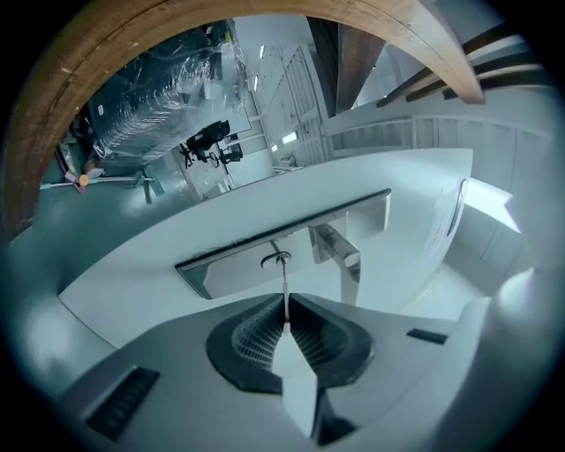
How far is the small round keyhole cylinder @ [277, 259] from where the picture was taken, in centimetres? roughly 18.3 cm
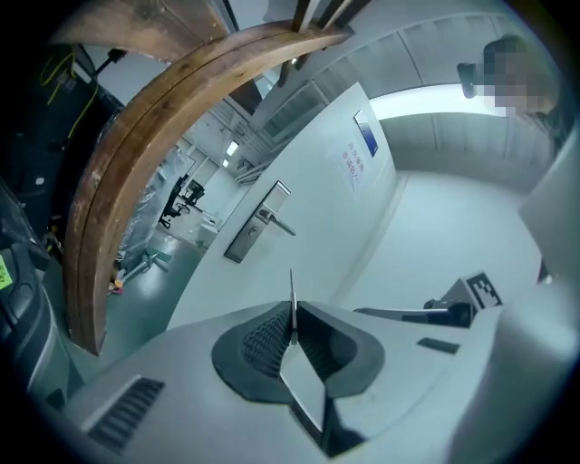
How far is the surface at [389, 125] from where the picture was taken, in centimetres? roughly 103.5 cm
